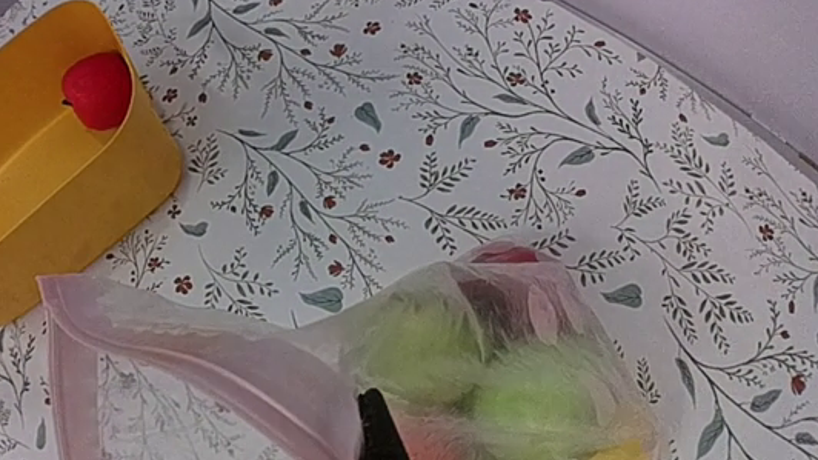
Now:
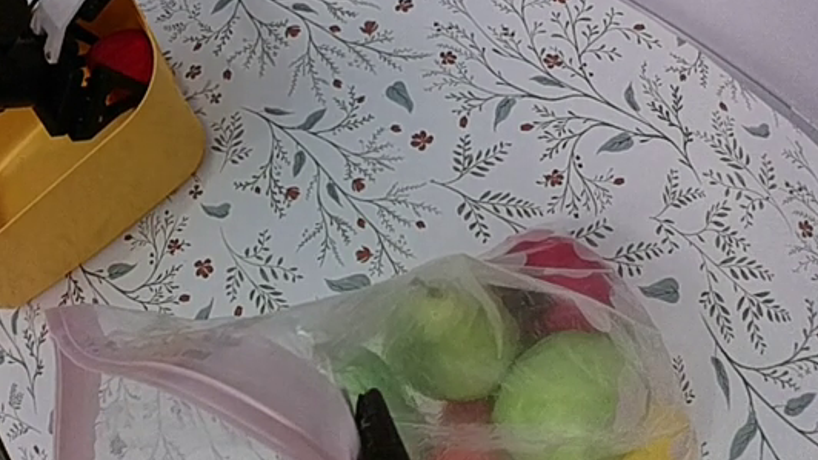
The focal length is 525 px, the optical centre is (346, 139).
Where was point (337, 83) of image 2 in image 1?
[308, 105]
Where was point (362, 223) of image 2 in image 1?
[333, 239]
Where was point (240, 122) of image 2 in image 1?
[216, 143]
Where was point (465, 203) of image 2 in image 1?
[432, 218]
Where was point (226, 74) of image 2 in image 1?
[202, 97]
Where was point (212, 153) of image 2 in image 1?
[189, 173]
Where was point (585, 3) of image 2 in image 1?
[547, 22]
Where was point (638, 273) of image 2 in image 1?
[601, 280]
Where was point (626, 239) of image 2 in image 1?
[588, 248]
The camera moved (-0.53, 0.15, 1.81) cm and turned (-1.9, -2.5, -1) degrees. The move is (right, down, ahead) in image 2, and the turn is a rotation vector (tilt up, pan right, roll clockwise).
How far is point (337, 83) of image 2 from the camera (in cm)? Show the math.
Same point in image 1: (308, 105)
Lens distortion: small
Corrected for the turn = (308, 105) rotated by (1.9, 2.5, 1) degrees = (332, 87)
Disparity in x = 332 − 337 = -5 px, too small to triangulate
Depth ≈ 45.1 cm
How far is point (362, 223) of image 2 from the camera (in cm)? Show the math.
Same point in image 1: (333, 239)
Lens distortion: small
Corrected for the turn = (333, 239) rotated by (1.9, 2.5, 1) degrees = (354, 221)
Disparity in x = 354 − 362 = -8 px, too small to triangulate
Depth ≈ 38.8 cm
